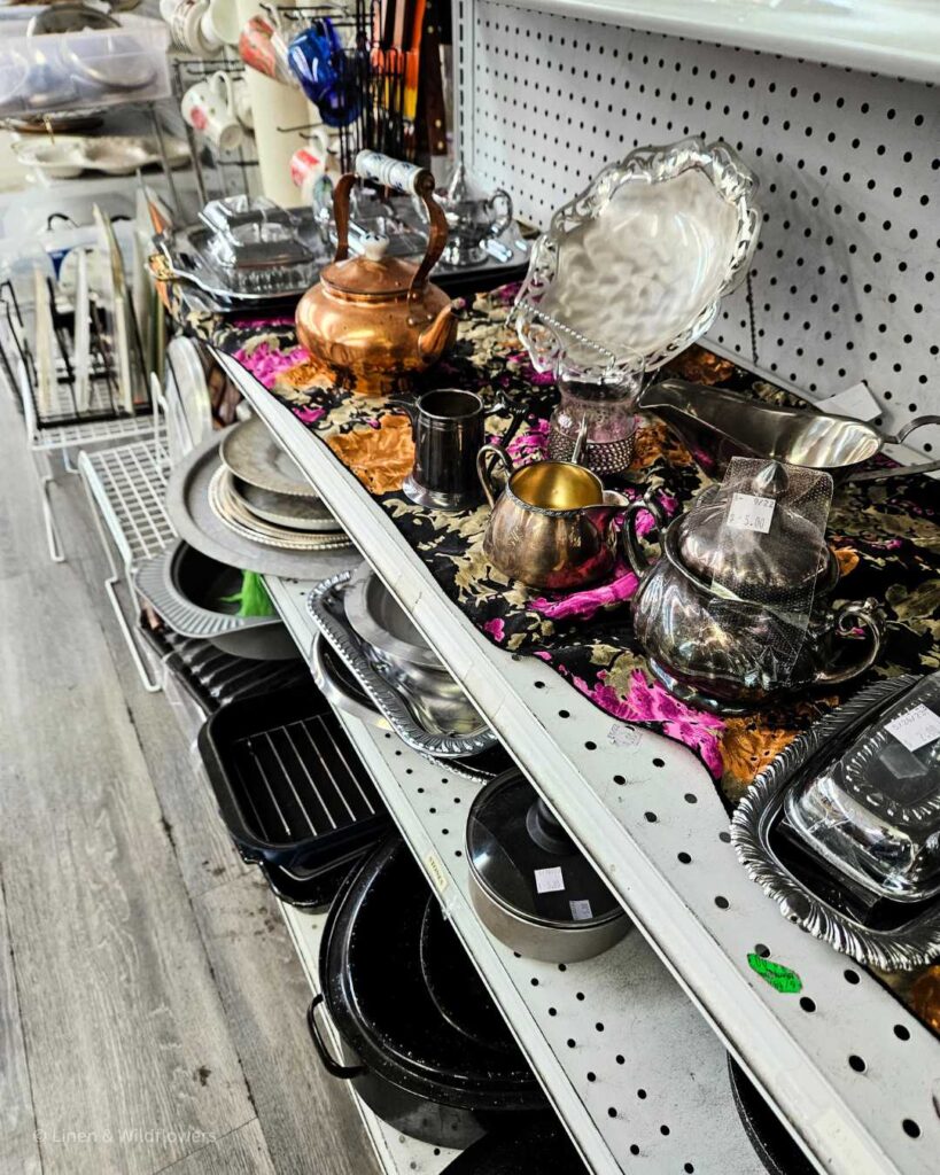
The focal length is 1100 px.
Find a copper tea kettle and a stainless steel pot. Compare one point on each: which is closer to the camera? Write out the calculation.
Copper tea kettle: at (380, 294), depth ≈ 131.4 cm
Stainless steel pot: at (535, 878), depth ≈ 112.8 cm
Depths: 112.8 < 131.4
Answer: stainless steel pot
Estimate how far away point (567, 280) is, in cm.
135.1
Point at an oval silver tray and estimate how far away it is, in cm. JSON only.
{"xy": [382, 686], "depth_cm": 129.1}
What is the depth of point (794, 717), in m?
0.922
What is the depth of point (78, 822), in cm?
189.2
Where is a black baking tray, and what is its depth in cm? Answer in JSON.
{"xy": [290, 781], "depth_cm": 164.1}
